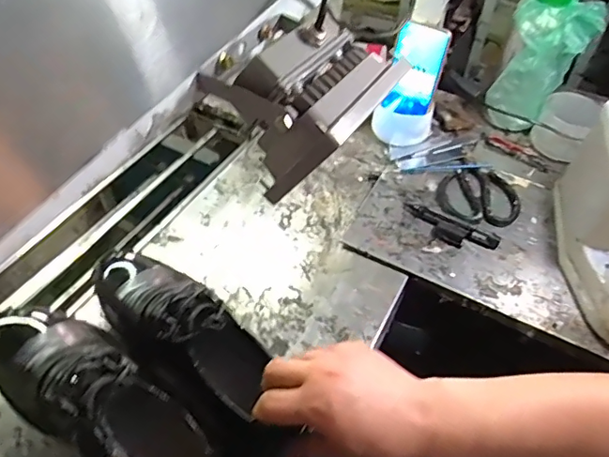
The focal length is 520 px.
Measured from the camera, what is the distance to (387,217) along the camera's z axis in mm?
670

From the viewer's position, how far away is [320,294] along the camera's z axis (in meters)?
0.60

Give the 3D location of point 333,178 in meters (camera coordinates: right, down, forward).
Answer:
(0.041, -0.071, 0.735)

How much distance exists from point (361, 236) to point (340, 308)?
0.10m

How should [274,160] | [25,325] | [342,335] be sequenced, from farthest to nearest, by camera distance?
[342,335] > [25,325] > [274,160]

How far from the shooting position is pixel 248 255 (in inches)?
25.17

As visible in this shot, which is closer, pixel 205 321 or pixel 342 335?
pixel 205 321

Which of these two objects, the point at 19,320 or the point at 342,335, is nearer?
the point at 19,320

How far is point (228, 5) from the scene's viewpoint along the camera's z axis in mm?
648

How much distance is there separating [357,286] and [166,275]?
21.4 centimetres

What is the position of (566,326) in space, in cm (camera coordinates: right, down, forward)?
(29.8, 11.1, 58.3)

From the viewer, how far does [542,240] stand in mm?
665

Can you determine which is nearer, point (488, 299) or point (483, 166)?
point (488, 299)

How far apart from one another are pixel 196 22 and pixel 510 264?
1.689ft

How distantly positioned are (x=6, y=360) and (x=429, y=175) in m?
0.54

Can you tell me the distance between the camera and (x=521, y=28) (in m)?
0.71

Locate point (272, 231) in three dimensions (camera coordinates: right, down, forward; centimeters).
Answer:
(-4.0, 0.3, 66.4)

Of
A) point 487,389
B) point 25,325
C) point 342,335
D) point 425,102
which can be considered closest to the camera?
point 487,389

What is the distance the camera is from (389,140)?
2.520 feet

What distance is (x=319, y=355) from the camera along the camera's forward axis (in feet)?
1.34

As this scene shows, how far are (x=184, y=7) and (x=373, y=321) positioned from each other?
1.545 feet

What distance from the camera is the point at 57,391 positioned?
397 mm

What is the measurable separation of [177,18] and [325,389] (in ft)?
1.79
